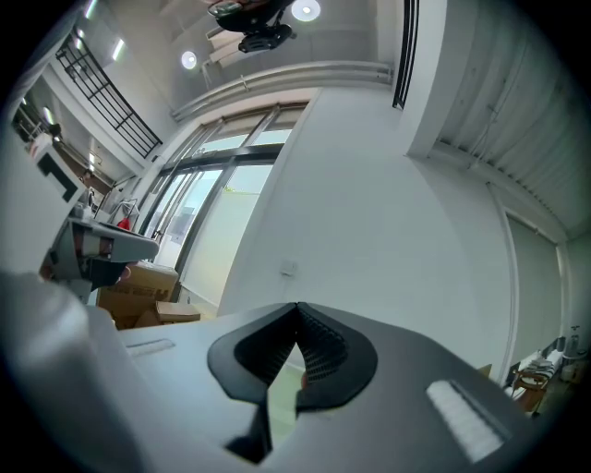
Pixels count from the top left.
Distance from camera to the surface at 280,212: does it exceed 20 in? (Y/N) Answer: Y.
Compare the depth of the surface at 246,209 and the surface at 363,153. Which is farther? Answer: surface at 246,209
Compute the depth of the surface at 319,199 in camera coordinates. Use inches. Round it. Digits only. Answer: 37
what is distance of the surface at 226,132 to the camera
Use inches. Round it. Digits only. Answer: 103
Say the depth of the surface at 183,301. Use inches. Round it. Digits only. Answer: 47
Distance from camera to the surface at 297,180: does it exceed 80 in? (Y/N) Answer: N.
